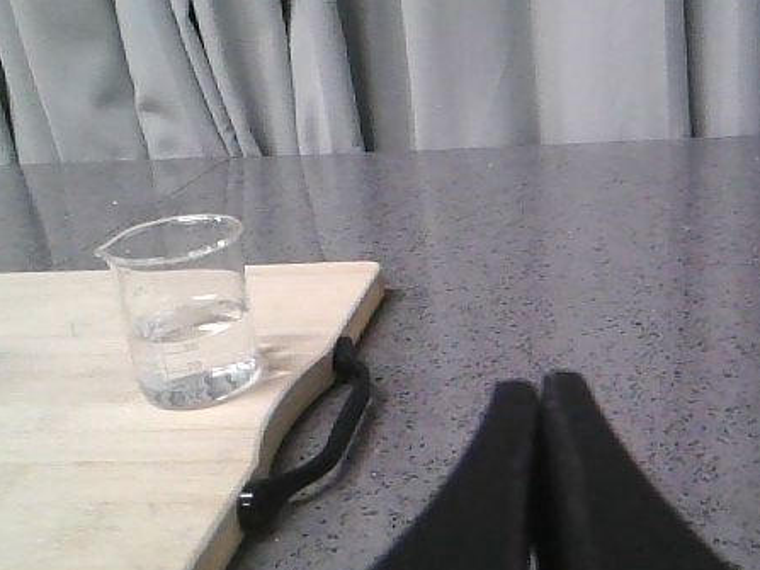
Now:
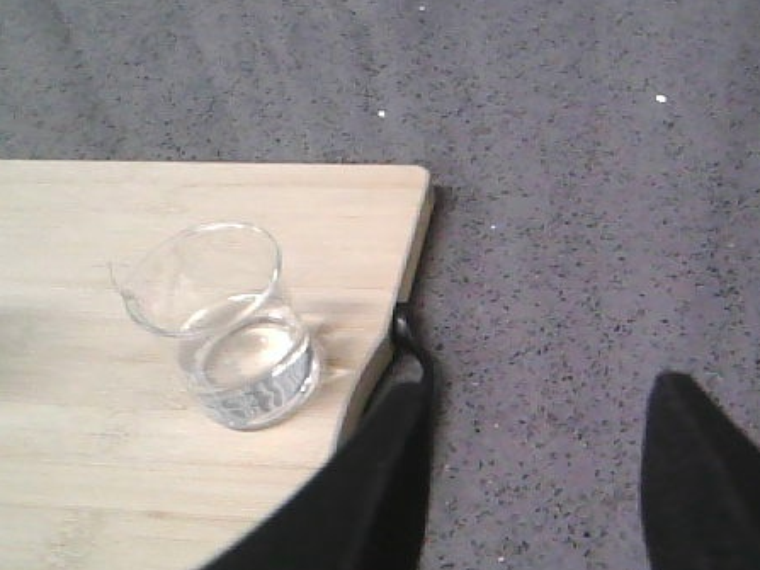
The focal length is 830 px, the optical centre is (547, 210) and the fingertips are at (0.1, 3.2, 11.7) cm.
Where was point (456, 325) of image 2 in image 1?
[396, 365]
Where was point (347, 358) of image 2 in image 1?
[289, 364]
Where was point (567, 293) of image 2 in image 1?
[502, 342]
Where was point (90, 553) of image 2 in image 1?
[9, 490]
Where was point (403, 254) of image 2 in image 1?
[350, 308]
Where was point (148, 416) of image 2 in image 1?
[89, 406]
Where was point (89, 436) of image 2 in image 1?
[27, 421]
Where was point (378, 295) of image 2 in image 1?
[324, 329]
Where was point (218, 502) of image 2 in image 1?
[147, 453]
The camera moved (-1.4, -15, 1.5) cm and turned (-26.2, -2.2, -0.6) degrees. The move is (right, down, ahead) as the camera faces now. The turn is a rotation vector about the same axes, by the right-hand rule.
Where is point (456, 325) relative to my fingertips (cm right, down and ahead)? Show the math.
Match in image 1: (396, 365)
Lens distortion: small
Corrected for the turn = (396, 365) rotated by (26.2, 2.2, 0.6) degrees = (427, -23)
Disparity in y = -23 - 325 = -348 px
Pixels from centre = -23 - 210 = -233 px
Depth = (focal length * move down - pixels from centre * move ahead) / disparity = (830 * (-15) - (-233) * 1.5) / (-348) = (-12450 - (-349.5)) / (-348) = -12100.5 / (-348) = 34.8 cm
Right of the camera = (x - centre x) * depth / focal length = (456 - 547) * 34.8 / 830 = -3.8 cm
Down from the camera = (y - centre y) * depth / focal length = (325 - 210) * 34.8 / 830 = 4.8 cm
Offset = (right, down, depth) - fingertips = (-3.8, 4.8, 34.8) - (0.1, 3.2, 11.7) = (-3.9, 1.6, 23.1) cm
Between the fingers? no
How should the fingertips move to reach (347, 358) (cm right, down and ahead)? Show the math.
Match in image 1: (289, 364)
Lens distortion: small
Corrected for the turn = (289, 364) rotated by (26.2, 2.2, 0.6) degrees = (319, -25)
Disparity in y = -25 - 358 = -383 px
Pixels from centre = -25 - 210 = -235 px
Depth = (focal length * move down - pixels from centre * move ahead) / disparity = (830 * (-15) - (-235) * 1.5) / (-383) = (-12450 - (-352.5)) / (-383) = -12097.5 / (-383) = 31.6 cm
Right of the camera = (x - centre x) * depth / focal length = (347 - 547) * 31.6 / 830 = -7.6 cm
Down from the camera = (y - centre y) * depth / focal length = (358 - 210) * 31.6 / 830 = 5.6 cm
Offset = (right, down, depth) - fingertips = (-7.6, 5.6, 31.6) - (0.1, 3.2, 11.7) = (-7.7, 2.4, 19.9) cm
Between the fingers? no
